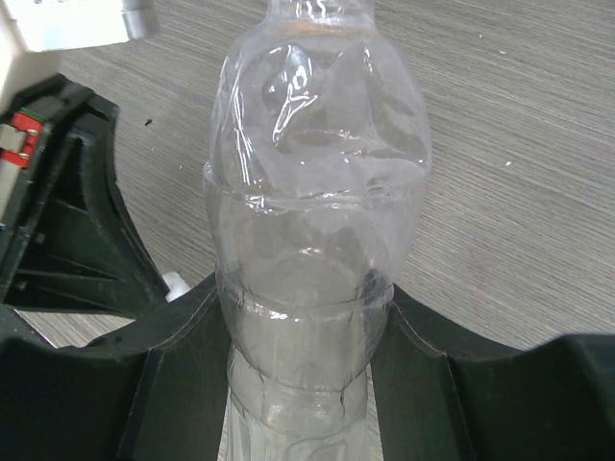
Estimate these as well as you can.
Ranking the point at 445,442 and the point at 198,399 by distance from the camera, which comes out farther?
point at 198,399
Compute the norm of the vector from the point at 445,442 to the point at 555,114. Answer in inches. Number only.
10.5
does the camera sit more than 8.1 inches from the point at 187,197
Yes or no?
Yes.
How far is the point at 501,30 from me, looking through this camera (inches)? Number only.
11.1
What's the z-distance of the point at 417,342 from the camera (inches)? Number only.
3.1
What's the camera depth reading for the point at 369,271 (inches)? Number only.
5.4
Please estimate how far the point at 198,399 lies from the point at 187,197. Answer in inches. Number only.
9.0
